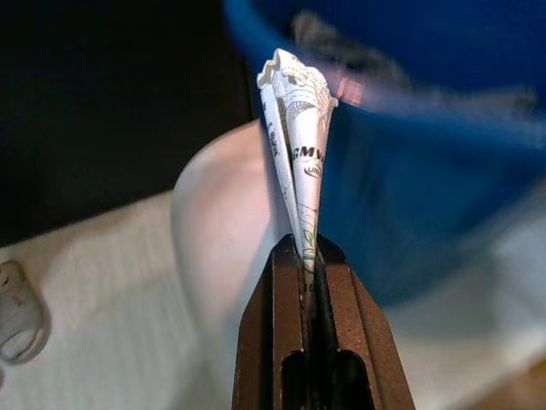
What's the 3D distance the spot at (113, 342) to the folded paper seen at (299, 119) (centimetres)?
78.4
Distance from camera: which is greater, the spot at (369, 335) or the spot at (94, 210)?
spot at (94, 210)
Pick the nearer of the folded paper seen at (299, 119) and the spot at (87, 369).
folded paper seen at (299, 119)
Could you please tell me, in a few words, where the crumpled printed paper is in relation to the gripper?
Between the gripper's jaws
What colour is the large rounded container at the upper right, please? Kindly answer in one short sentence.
The container is blue.
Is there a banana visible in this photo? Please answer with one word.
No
